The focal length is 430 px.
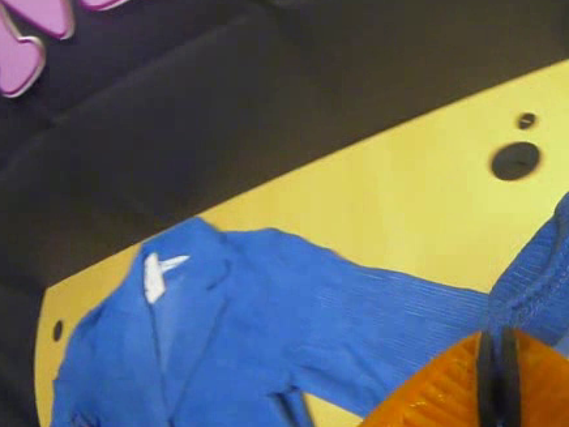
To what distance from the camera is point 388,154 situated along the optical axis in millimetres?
472

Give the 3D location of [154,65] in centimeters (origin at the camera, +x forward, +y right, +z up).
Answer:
(42.2, -16.0, 16.6)

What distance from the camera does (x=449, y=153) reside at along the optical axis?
16.30 inches

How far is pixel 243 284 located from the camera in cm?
46.0

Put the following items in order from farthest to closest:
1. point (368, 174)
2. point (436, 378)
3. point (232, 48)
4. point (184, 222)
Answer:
point (184, 222) > point (368, 174) > point (232, 48) > point (436, 378)

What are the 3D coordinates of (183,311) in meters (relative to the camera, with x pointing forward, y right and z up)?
(0.497, -0.136, -0.132)

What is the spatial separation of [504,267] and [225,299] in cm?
30.2

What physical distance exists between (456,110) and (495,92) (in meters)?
0.056

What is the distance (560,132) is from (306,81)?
11.10 inches

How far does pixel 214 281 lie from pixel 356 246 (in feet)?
0.619

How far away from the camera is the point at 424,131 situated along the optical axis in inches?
18.17

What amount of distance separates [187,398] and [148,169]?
0.322 metres

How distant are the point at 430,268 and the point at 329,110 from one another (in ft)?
0.801

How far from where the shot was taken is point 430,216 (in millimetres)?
377

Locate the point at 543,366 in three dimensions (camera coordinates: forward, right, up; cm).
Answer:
(9.9, 7.0, -5.5)

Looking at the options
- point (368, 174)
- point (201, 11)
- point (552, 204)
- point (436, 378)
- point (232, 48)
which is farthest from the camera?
point (368, 174)

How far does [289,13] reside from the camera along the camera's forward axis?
1.222ft

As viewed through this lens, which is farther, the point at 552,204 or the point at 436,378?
the point at 552,204

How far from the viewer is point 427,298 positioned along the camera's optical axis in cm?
32.6

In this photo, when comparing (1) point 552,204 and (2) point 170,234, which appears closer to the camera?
(1) point 552,204

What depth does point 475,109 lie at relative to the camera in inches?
17.14

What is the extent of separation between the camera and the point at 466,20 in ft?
1.190
